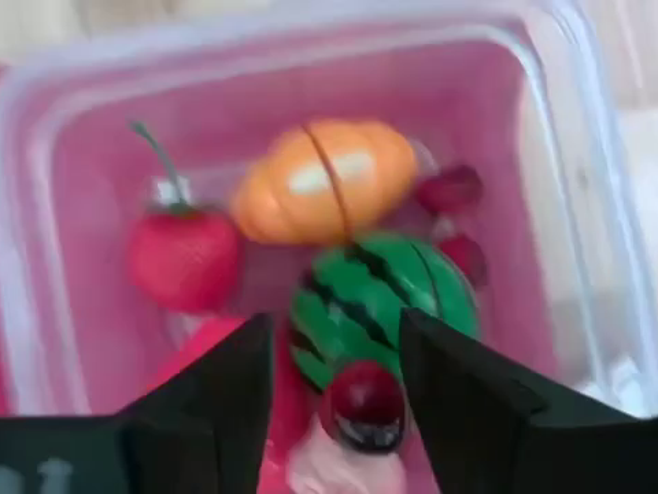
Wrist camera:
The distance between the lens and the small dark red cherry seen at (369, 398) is 11.8 cm.
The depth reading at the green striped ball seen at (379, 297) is 12.6 cm.
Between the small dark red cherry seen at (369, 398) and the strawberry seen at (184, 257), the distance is 7.3 cm.
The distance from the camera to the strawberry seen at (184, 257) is 14.3 cm.
